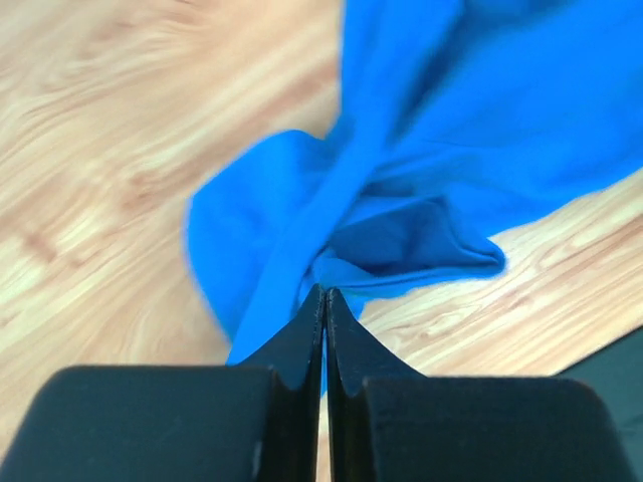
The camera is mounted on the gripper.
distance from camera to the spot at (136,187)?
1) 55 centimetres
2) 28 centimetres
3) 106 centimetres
2
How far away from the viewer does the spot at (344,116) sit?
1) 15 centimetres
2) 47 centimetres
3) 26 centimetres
3
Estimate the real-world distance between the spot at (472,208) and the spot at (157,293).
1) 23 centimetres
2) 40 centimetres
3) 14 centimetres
1
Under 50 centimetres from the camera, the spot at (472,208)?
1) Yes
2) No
1
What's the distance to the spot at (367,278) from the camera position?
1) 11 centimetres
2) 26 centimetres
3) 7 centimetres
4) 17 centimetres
2
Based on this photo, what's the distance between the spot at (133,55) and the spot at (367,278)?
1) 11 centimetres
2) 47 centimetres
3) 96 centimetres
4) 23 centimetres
4
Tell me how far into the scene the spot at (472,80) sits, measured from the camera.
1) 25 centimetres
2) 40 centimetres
1
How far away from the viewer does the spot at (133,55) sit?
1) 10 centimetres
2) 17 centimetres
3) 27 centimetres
3
